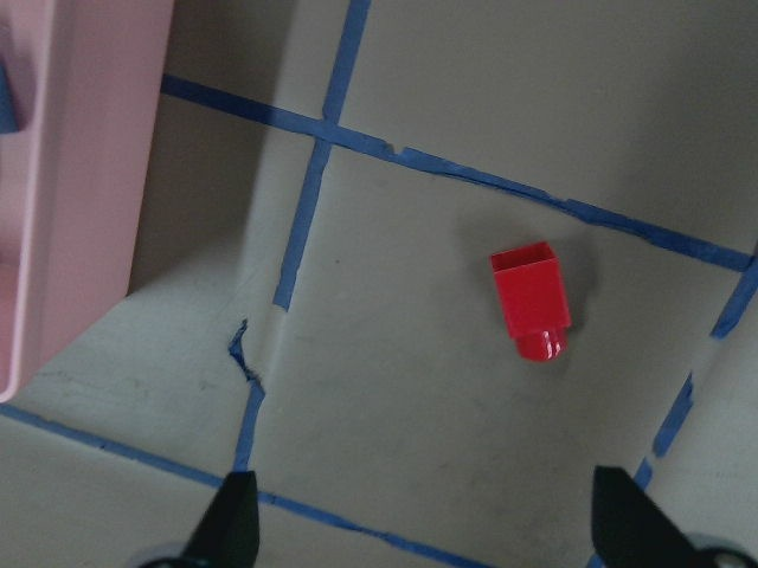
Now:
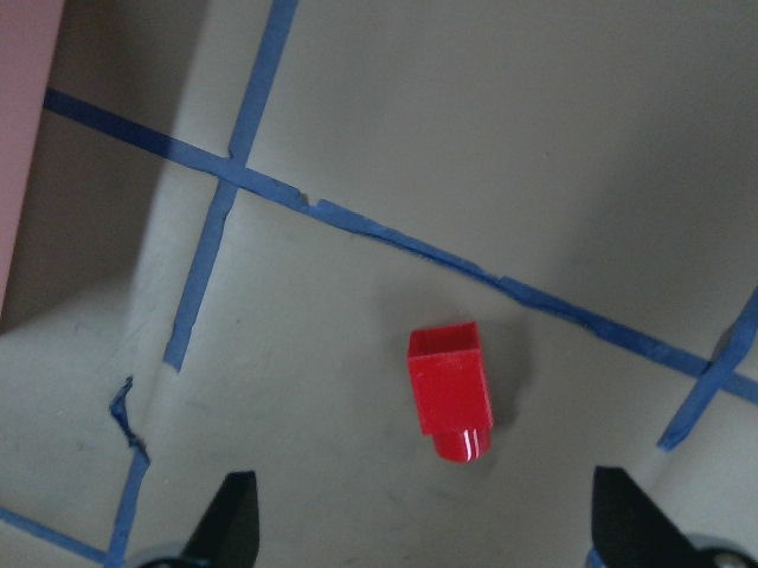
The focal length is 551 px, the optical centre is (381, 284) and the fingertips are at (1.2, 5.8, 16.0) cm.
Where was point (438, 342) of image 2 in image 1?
[517, 259]
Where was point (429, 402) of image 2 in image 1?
[515, 308]
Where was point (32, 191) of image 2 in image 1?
[154, 166]
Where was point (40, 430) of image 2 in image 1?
[167, 375]
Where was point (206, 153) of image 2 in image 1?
[303, 117]
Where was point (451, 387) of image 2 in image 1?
[533, 293]
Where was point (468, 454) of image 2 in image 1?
[549, 353]
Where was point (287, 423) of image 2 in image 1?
[384, 347]
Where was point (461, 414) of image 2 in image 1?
[543, 316]
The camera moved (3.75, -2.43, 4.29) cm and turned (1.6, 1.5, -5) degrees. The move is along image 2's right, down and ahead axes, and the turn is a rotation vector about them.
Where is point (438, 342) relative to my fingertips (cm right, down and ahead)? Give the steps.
In image 1: (517, 259)
Lens distortion: small
Corrected for the turn = (517, 259) rotated by (-1.6, -1.5, 5) degrees = (503, 286)
Shift in x = 503 - 438 = 65 px
Pixels from centre = 503 - 381 = 122 px
Depth = (focal length * move right - pixels from centre * move ahead) / shift = (551 * 3.75 - 122 * 4.29) / 65 = (2066.25 - 523.38) / 65 = 1542.87 / 65 = 23.7 cm
Right of the camera = (x - centre x) * depth / focal length = (438 - 381) * 23.7 / 551 = 2.5 cm
Down from the camera = (y - centre y) * depth / focal length = (342 - 284) * 23.7 / 551 = 2.5 cm
Offset = (right, down, depth) - fingertips = (2.5, 2.5, 23.7) - (1.2, 5.8, 16.0) = (1.3, -3.3, 7.7) cm
Between the fingers? no
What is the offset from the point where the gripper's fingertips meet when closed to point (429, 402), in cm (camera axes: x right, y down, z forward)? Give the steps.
In image 1: (515, 308)
Lens distortion: small
Corrected for the turn = (515, 308) rotated by (-1.6, -1.5, 5) degrees = (497, 334)
Shift in x = 497 - 429 = 68 px
Pixels from centre = 497 - 381 = 116 px
Depth = (focal length * move right - pixels from centre * move ahead) / shift = (551 * 3.75 - 116 * 4.29) / 68 = (2066.25 - 497.64) / 68 = 1568.61 / 68 = 23.1 cm
Right of the camera = (x - centre x) * depth / focal length = (429 - 381) * 23.1 / 551 = 2.0 cm
Down from the camera = (y - centre y) * depth / focal length = (402 - 284) * 23.1 / 551 = 4.9 cm
Offset = (right, down, depth) - fingertips = (2.0, 4.9, 23.1) - (1.2, 5.8, 16.0) = (0.8, -0.9, 7.1) cm
Between the fingers? no
